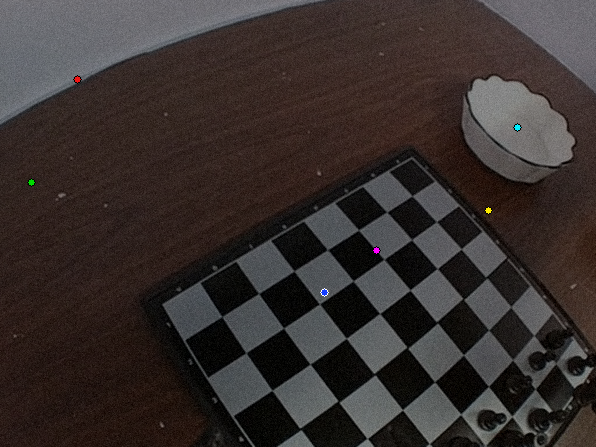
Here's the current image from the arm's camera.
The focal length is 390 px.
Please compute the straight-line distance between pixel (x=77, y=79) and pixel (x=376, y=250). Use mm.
I get 428 millimeters.
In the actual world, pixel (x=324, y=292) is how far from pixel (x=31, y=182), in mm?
~315 millimeters
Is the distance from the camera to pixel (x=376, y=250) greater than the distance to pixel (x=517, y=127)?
No.
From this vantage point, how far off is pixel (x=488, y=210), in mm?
About 349 millimeters from the camera.
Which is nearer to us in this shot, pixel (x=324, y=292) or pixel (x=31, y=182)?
That would be pixel (x=324, y=292).
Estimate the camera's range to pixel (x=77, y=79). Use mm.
432 millimeters.
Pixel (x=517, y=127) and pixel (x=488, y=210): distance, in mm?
Somewhere around 139 millimeters.
